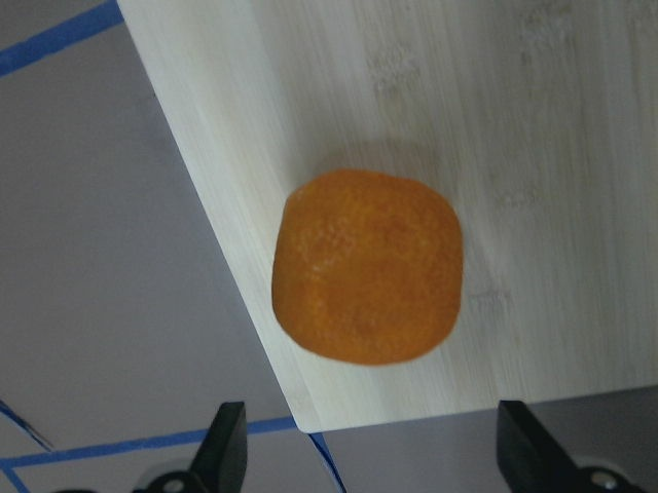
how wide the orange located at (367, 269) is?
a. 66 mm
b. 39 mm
a
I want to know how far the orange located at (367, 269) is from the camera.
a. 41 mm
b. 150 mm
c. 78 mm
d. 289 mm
b
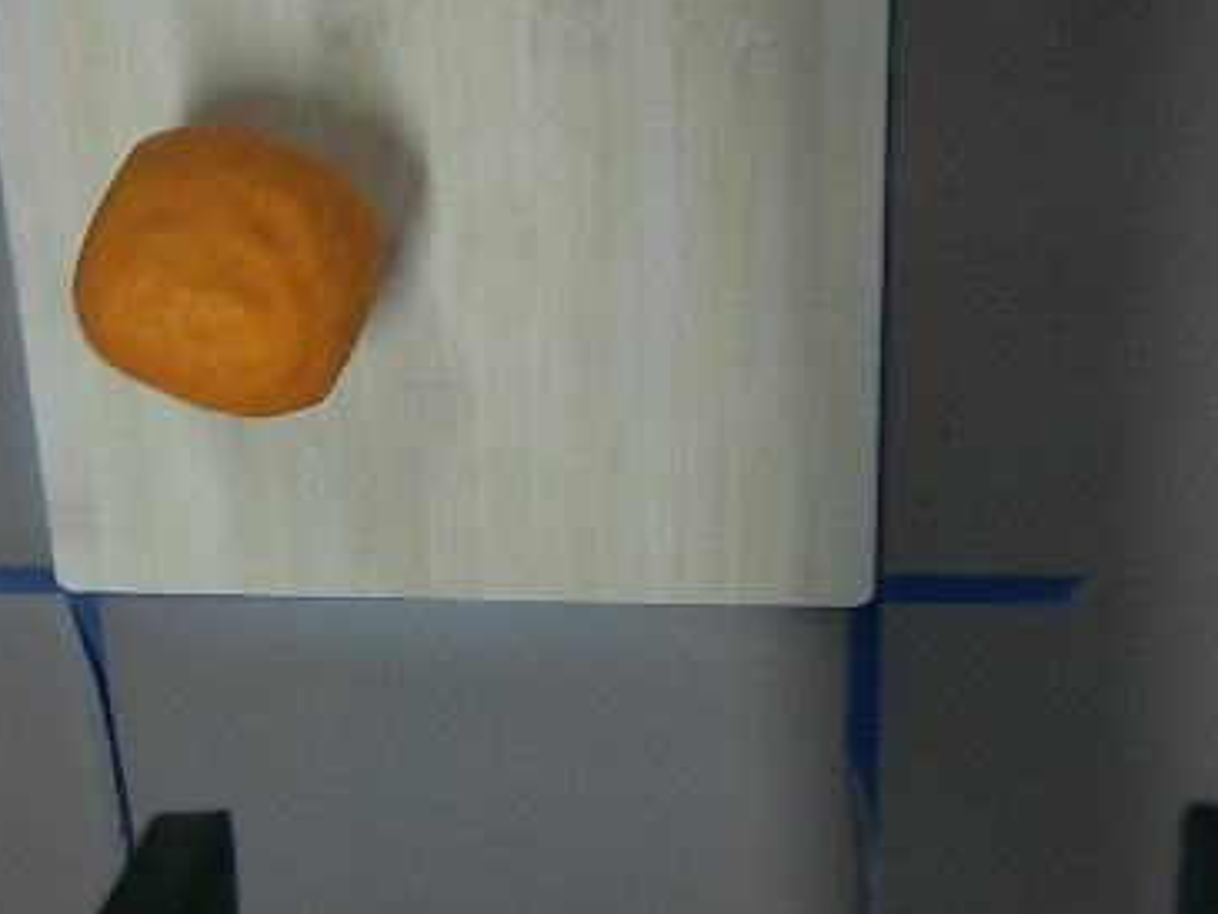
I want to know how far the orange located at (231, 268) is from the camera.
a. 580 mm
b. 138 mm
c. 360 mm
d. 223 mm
c
